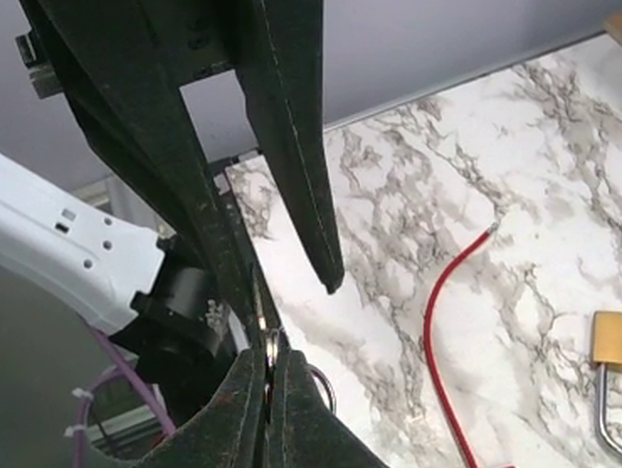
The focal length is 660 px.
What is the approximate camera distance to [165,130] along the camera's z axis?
0.500 ft

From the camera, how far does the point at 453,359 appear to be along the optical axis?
52.6cm

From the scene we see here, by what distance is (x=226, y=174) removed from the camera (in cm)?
70.7

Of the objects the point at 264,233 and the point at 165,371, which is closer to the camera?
the point at 165,371

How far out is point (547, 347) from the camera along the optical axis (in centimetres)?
51.9

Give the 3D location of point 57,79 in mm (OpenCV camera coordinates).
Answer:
(-71, -43, 187)

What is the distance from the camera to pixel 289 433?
9.3 cm

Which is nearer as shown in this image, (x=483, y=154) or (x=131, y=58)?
(x=131, y=58)

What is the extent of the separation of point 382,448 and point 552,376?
0.467 feet

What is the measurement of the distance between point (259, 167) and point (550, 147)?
293 mm

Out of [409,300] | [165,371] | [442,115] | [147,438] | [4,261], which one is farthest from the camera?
[442,115]

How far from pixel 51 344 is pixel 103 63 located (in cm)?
51.4

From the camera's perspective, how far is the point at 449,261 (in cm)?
58.7

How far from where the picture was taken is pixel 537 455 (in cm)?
46.6

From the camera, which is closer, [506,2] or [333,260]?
[333,260]

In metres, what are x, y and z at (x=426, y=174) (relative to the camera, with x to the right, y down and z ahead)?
(0.113, -0.058, 0.658)

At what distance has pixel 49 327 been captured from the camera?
609 mm

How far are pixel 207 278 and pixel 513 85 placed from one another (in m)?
0.44

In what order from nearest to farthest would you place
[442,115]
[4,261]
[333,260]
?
[333,260] < [4,261] < [442,115]

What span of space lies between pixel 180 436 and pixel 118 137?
11.1 cm

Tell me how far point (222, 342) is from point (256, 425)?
0.40m

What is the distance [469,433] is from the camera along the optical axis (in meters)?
0.48

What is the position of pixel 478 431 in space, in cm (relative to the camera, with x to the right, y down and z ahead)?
(12.5, 14.7, 48.4)
